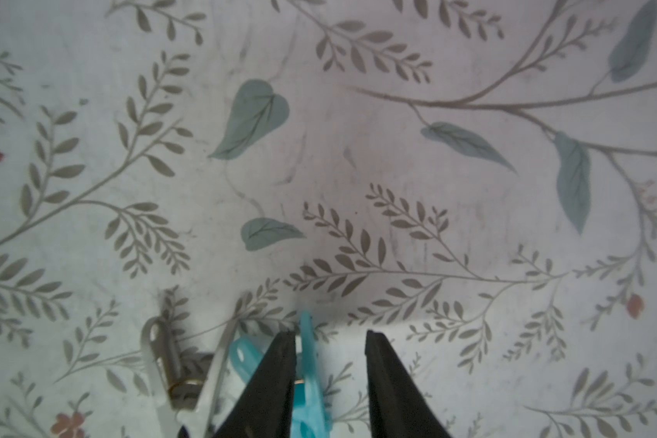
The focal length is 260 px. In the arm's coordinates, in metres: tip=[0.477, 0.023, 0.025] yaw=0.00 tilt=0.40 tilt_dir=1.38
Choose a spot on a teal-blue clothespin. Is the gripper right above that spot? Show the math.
Teal-blue clothespin: pixel (310, 419)
Where the gripper would land: (329, 333)
Error right in the image ≈ -0.008 m
Error up in the image ≈ -0.024 m
Image right, in the arm's axes = (cos(yaw), sin(yaw)) = (cos(0.00), sin(0.00)) = (1.000, 0.000)
Image up, in the arm's axes = (-sin(yaw), cos(yaw)) = (0.000, 1.000)
Move = error right × image right + error up × image up = -0.008 × (1.000, 0.000) + (-0.024) × (0.000, 1.000) = (-0.008, -0.024) m
Target = tip + move = (0.477, 0.023) + (-0.008, -0.024) = (0.469, -0.001) m
Length of the move = √((-0.008)² + (-0.024)²) = 0.025 m
Lined up (within 0.02 m)? 0.025 ≥ 0.02, so no
